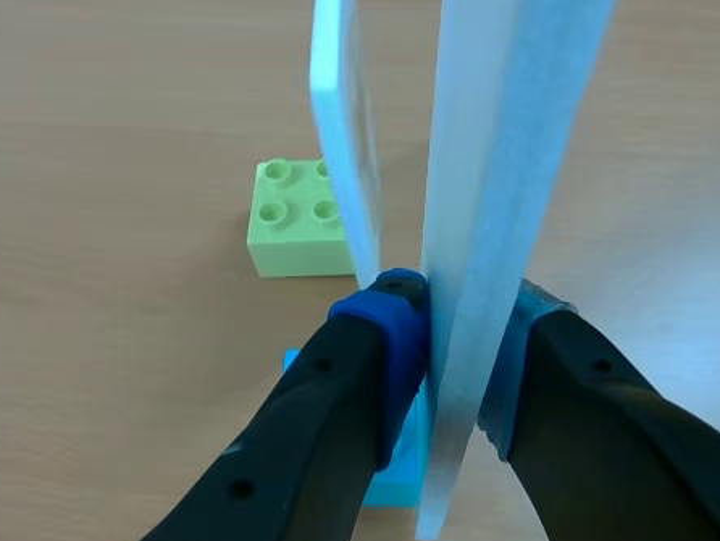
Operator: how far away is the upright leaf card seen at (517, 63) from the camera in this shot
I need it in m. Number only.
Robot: 0.05
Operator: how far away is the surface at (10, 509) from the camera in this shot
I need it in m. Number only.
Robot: 0.17
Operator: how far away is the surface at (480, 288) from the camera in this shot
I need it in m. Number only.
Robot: 0.08
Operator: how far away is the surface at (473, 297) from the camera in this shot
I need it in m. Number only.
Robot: 0.08
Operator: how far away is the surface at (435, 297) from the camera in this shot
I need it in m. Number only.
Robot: 0.11
